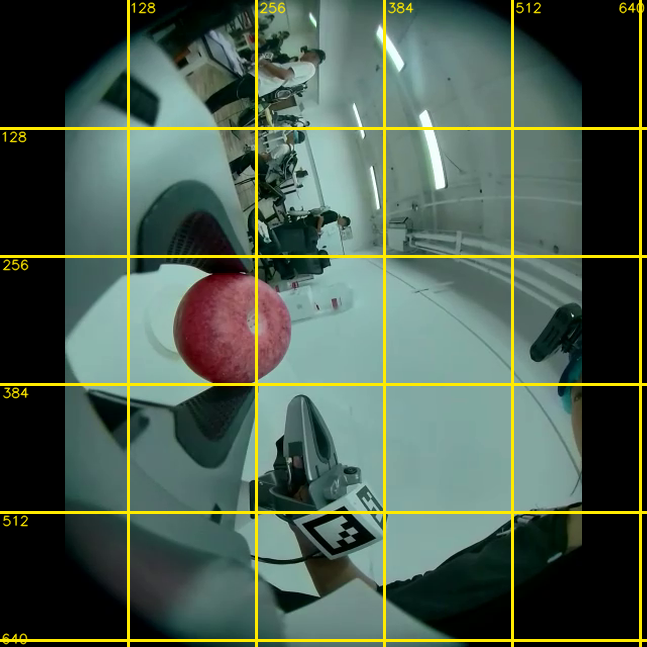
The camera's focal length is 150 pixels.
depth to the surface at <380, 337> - 1.22 m
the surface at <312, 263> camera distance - 2.40 m
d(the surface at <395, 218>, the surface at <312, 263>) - 2.53 m
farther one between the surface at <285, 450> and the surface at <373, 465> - the surface at <373, 465>
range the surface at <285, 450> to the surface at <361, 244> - 5.83 m
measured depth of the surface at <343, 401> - 0.82 m
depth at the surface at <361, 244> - 4.96 m
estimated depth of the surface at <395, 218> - 3.05 m
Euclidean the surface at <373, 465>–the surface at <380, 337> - 0.91 m
